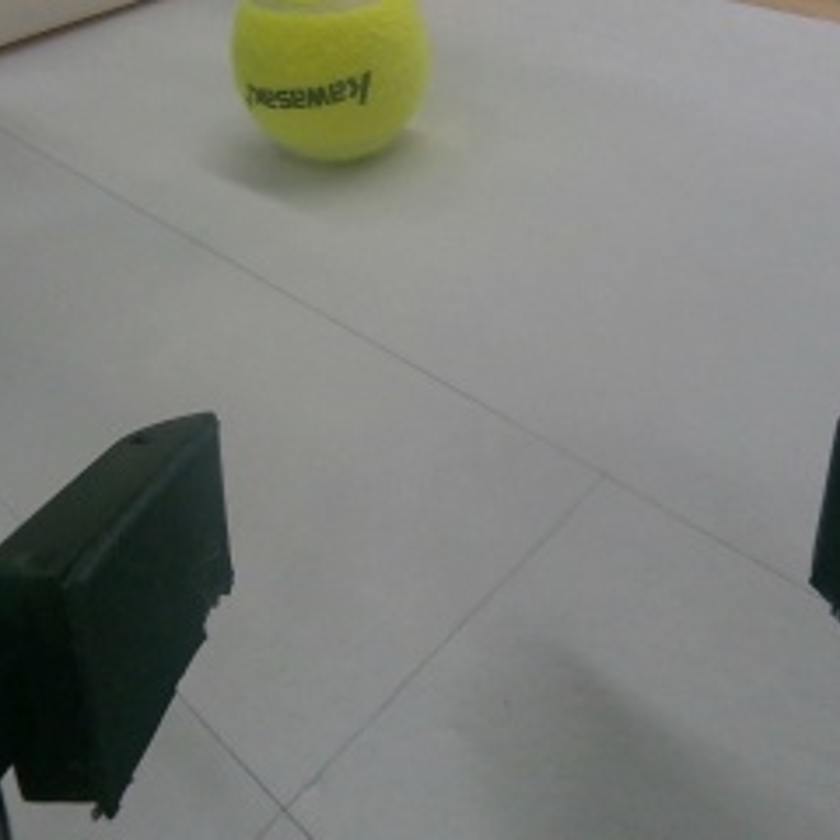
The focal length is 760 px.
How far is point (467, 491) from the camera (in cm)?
16.8
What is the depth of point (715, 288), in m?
0.216
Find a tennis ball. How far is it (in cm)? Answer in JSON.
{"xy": [330, 54], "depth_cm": 23.3}
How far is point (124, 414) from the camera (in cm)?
19.0
